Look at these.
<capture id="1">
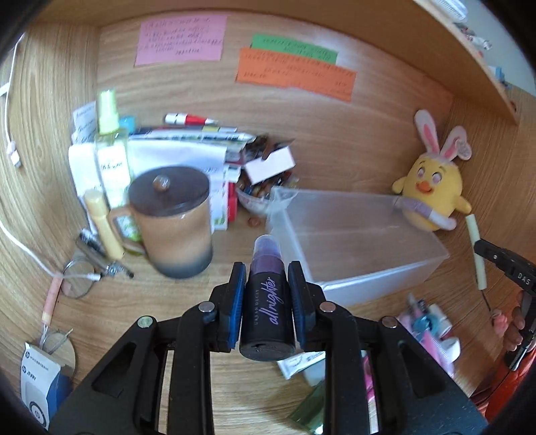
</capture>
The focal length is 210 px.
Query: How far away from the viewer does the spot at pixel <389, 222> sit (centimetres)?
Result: 36.5 centimeters
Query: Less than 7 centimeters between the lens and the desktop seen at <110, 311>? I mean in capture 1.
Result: no
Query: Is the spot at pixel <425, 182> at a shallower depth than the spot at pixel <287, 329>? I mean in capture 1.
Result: no
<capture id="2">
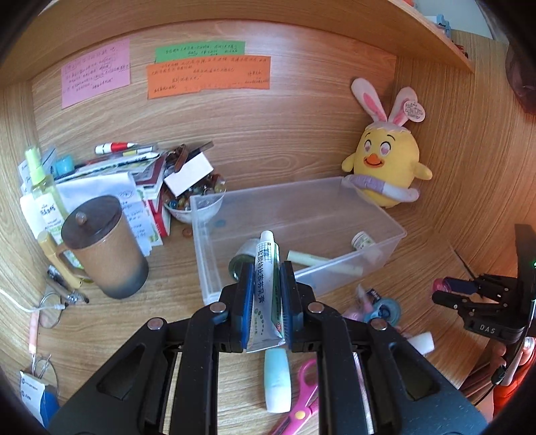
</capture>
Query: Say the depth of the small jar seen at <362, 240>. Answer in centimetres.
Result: 28.3 centimeters
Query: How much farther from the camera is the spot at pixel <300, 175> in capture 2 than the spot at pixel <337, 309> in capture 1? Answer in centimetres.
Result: 37.2 centimeters
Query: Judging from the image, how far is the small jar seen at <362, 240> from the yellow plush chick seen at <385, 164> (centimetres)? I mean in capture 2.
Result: 16.4 centimeters
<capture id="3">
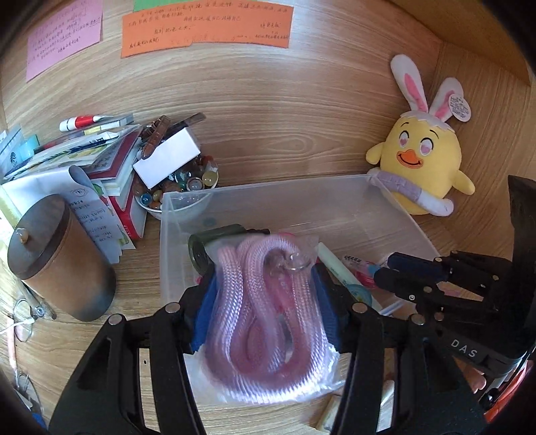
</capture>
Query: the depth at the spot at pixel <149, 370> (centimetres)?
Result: 12.7 centimeters
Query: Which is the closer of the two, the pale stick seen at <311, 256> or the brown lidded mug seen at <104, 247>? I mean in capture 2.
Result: the brown lidded mug
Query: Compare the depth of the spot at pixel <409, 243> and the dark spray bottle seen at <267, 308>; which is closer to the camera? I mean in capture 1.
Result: the dark spray bottle seen at <267, 308>
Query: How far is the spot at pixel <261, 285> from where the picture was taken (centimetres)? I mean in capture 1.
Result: 9.4 centimeters
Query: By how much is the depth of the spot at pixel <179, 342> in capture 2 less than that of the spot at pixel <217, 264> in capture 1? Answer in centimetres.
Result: 20.2 centimeters
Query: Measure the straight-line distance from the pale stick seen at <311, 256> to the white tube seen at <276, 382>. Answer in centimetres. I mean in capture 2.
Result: 17.0 centimeters
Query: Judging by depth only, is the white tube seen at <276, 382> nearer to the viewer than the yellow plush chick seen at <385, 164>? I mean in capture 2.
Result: yes
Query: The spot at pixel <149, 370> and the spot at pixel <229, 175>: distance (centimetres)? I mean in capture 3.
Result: 28.3 centimeters
